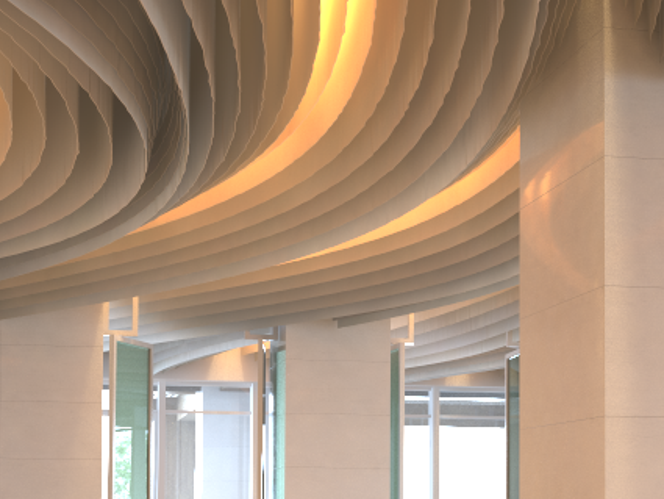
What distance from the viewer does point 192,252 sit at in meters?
12.7

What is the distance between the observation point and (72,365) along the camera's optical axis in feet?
52.0

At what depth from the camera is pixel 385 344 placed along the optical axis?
1631 centimetres

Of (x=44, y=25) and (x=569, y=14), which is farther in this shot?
(x=569, y=14)

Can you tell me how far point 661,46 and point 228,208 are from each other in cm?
550

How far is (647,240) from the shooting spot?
676cm

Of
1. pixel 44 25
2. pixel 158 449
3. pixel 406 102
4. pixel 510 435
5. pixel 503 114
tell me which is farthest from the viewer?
pixel 158 449

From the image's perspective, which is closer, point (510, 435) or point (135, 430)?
point (135, 430)

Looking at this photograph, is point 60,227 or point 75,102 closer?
point 75,102

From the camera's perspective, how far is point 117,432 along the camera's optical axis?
52.4 feet

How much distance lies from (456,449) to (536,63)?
1747cm

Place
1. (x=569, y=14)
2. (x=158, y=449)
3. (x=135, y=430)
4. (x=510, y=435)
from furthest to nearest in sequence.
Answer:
(x=158, y=449) > (x=510, y=435) > (x=135, y=430) > (x=569, y=14)

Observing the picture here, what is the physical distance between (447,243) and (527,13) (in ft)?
20.1

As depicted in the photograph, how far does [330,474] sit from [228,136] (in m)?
7.82

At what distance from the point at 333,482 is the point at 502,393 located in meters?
9.09

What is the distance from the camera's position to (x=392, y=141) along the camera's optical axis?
9356 mm

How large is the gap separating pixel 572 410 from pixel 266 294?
8.82 m

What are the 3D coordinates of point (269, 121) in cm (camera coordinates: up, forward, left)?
(80, 909, 40)

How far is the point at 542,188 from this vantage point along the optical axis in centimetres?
763

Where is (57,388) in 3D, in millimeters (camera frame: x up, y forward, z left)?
(-1583, 15768, 3142)

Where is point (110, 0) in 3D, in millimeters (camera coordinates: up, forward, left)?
(1150, 6758, 1043)

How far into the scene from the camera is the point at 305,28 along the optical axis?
8619 millimetres

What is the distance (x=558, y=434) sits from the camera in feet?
23.5
